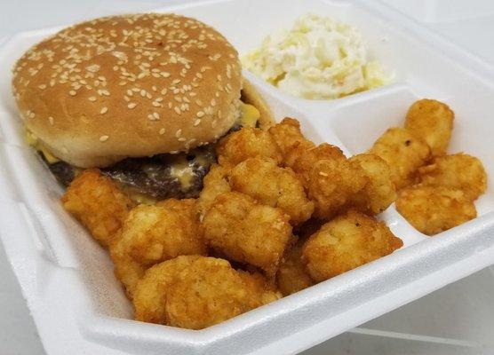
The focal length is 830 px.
The real-world length of the shredded cabbage at pixel (317, 60) comes to approximately 0.084 m.
The real-world length of the top bun at pixel (128, 88) comes to approximately 0.103 m.
The real-world length of the burger filling at pixel (154, 167) comes to approximately 0.097 m.
